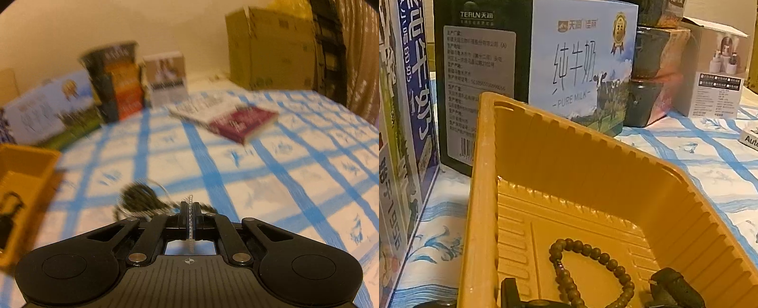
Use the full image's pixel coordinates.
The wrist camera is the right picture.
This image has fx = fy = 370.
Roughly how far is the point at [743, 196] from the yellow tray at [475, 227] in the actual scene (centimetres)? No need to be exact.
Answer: ~40 cm
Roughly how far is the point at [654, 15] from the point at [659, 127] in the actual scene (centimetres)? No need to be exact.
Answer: ~19 cm
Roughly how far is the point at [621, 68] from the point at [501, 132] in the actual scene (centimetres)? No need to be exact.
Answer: ~27 cm
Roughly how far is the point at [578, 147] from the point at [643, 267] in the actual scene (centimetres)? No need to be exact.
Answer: ~12 cm
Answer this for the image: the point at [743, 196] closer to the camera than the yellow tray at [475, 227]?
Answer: no
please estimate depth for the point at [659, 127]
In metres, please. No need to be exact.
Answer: I'd say 0.62 m.
